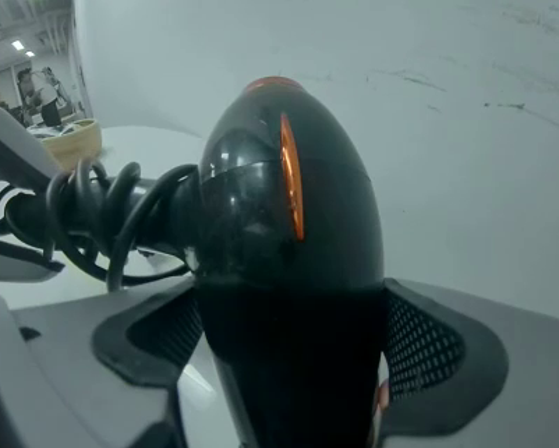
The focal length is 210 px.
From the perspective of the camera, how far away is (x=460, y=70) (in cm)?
13.1

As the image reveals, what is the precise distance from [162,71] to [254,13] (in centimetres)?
38.7

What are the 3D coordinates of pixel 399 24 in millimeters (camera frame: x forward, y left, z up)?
(138, -126, 203)

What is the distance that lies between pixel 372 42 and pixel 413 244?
281 millimetres

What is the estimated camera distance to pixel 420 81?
164mm

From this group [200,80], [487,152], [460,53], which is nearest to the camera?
[460,53]

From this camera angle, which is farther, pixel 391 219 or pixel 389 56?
pixel 391 219

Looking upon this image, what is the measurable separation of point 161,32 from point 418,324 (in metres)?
0.705

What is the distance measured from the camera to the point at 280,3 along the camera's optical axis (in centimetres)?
19.1

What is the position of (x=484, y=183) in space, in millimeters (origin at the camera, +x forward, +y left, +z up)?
(177, -235, 36)

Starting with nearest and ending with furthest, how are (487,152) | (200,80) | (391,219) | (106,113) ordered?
(487,152) → (391,219) → (200,80) → (106,113)

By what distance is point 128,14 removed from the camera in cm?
41.8

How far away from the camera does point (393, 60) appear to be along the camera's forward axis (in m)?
0.167

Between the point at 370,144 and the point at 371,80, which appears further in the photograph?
the point at 370,144

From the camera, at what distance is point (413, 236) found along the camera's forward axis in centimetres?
27.8

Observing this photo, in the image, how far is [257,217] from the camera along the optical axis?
81 mm

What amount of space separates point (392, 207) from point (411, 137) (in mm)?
104

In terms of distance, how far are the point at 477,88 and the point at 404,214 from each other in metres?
0.182

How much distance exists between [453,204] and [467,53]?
17.5 cm

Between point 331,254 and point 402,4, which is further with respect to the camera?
point 402,4

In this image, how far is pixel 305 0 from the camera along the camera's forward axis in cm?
17.3

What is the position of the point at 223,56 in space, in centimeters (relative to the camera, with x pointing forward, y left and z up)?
(30.2, 10.8, 29.8)

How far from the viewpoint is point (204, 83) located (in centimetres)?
37.3
